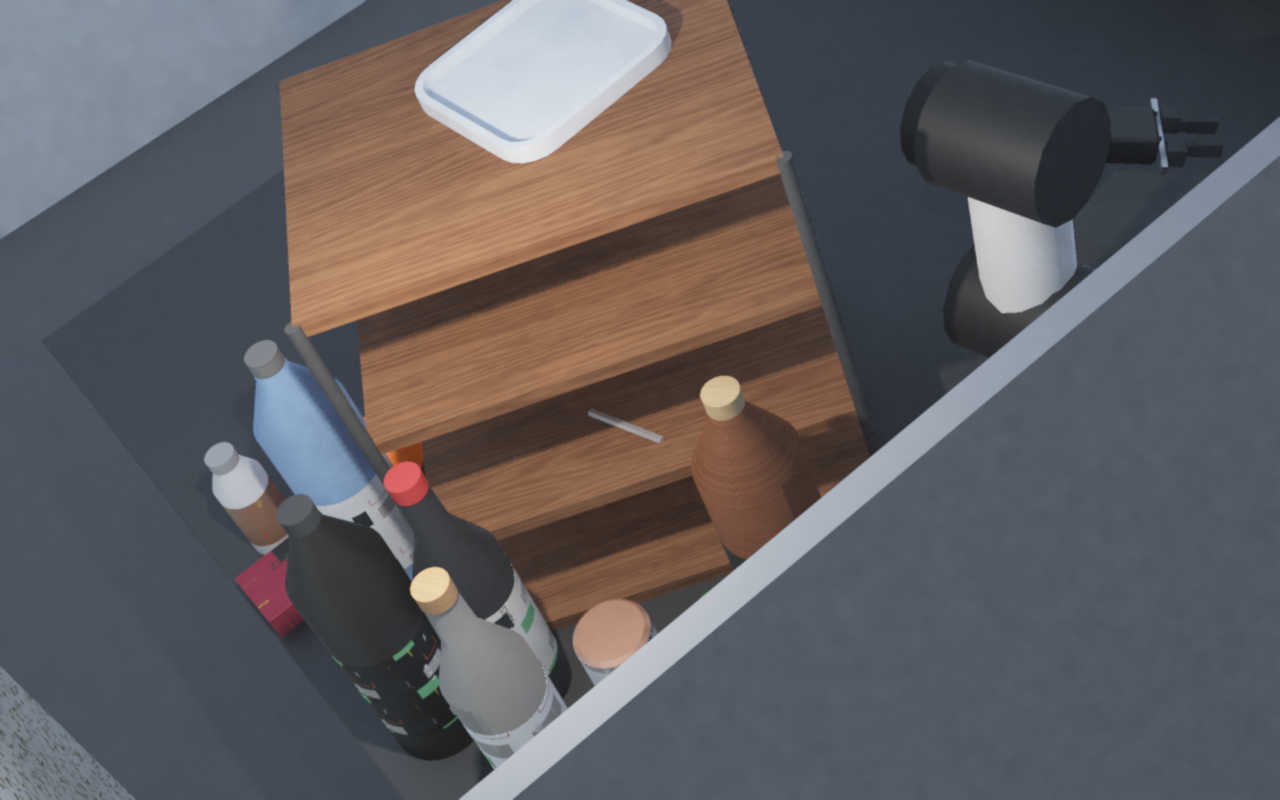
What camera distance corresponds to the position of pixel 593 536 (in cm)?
167.9

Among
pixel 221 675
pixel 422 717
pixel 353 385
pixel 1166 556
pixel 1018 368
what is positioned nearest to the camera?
pixel 1018 368

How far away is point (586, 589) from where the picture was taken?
1.641m

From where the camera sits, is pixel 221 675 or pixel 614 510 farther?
pixel 221 675

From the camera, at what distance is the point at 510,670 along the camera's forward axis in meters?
1.370

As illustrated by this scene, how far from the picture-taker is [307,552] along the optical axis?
4.594ft

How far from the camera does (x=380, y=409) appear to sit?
1.455m

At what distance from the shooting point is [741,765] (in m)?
0.972

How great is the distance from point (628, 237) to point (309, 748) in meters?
1.380

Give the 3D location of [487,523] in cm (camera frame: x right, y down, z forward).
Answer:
(-12.9, 10.5, 153.5)

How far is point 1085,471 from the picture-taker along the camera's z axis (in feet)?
3.392

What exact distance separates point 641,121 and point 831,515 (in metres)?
0.530

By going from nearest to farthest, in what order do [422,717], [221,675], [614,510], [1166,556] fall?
[1166,556]
[422,717]
[614,510]
[221,675]

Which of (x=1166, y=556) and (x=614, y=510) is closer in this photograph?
(x=1166, y=556)

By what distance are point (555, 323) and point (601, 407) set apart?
0.145 meters

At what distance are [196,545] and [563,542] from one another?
1.443 metres

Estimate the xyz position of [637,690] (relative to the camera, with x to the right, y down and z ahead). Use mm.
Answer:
(-1, 142, 886)

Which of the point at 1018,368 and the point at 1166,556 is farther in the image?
the point at 1166,556

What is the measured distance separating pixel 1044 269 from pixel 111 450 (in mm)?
2140

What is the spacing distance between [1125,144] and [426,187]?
667 mm

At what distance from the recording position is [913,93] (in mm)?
1681

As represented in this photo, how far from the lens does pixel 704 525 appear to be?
5.412ft

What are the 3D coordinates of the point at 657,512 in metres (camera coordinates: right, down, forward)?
(0.016, 0.104, 1.676)
